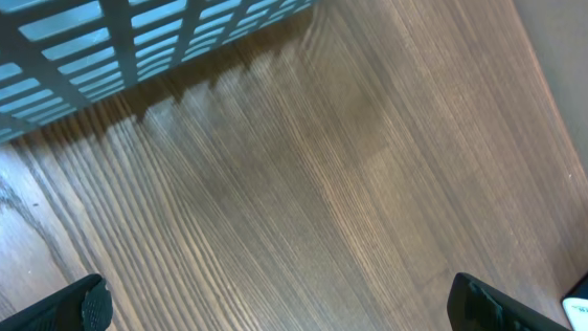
Q1. what's the real distance the spot at pixel (x=299, y=135) to the spot at pixel (x=154, y=266)
Report lengths in cm.
A1. I'd say 18.5 cm.

Q2. Along the viewing direction, how far away is the spot at pixel (x=299, y=135)? Report lengths in cm.
A2. I'd say 34.9 cm.

Q3. How far would I have to move to get from the spot at pixel (x=570, y=96) to the spot at pixel (x=489, y=124) in a straight line? Report lengths in cm.
A3. 14.6 cm

Q4. between the spot at pixel (x=489, y=124) and the spot at pixel (x=154, y=266) which is further from camera
A4. Farther: the spot at pixel (x=489, y=124)

Q5. What's the depth to the spot at pixel (x=307, y=329)? Report lengths in cm.
A5. Roughly 33.8 cm.

